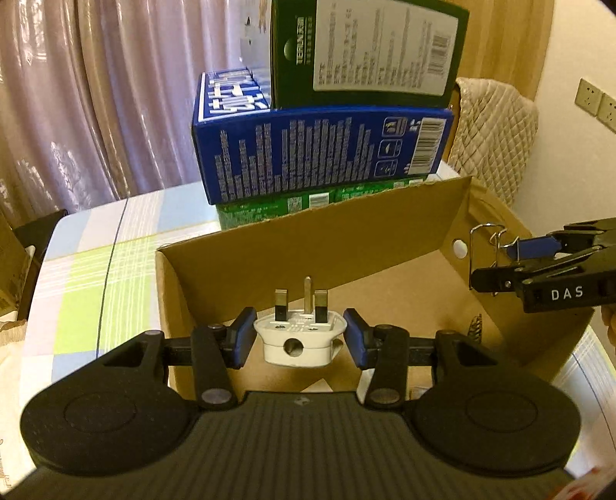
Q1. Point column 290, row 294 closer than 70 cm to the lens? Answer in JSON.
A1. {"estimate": true}

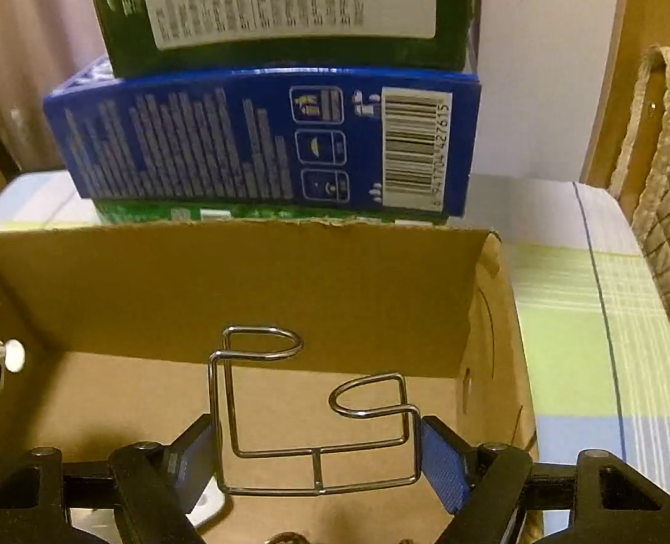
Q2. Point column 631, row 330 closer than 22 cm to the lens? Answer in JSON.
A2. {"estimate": false}

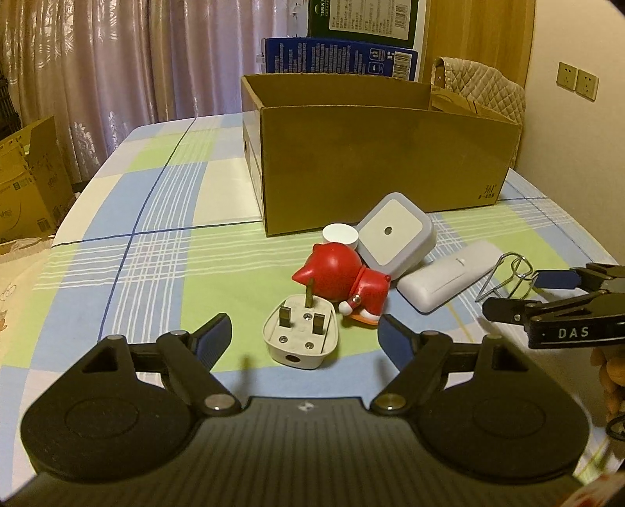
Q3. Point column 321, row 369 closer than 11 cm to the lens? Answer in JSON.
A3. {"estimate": false}

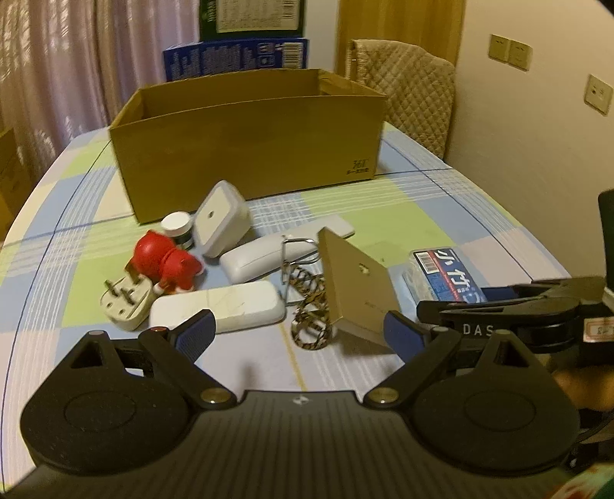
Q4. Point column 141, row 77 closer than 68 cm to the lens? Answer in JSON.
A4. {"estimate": false}

